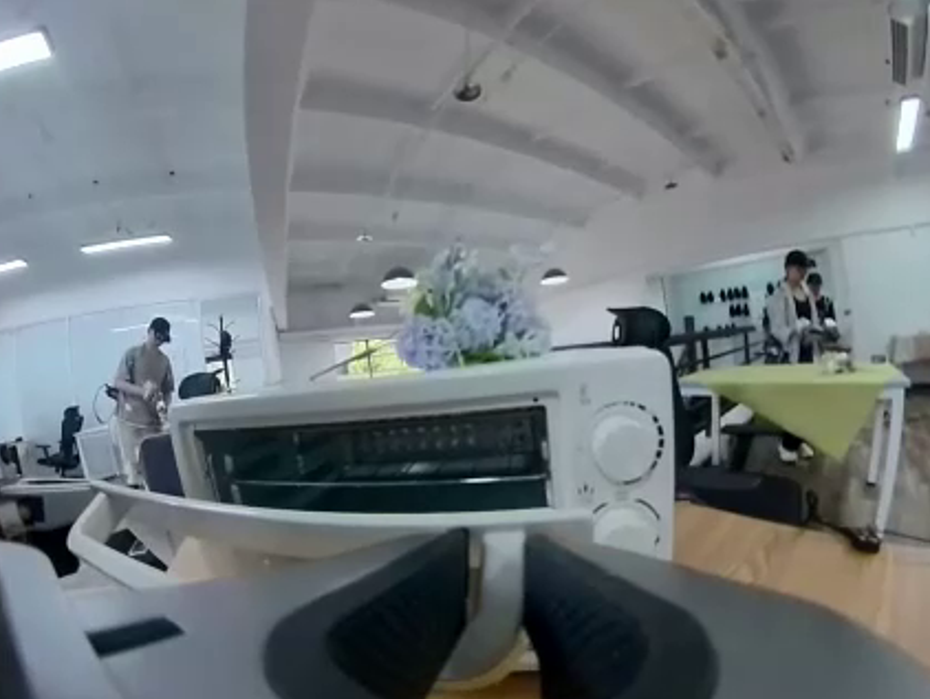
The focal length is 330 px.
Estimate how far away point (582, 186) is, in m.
5.08
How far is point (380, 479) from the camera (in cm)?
24.8
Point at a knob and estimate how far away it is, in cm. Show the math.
Pixel: (624, 435)
Edge pixels: (625, 406), (625, 484)
Span in the image = 484 - 406 = 78 px
Actual span ≈ 4.7 cm
Distance from the camera = focal length · actual span / span in the image = 330 · 4.7 / 78 = 19.9 cm
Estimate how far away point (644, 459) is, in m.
0.19
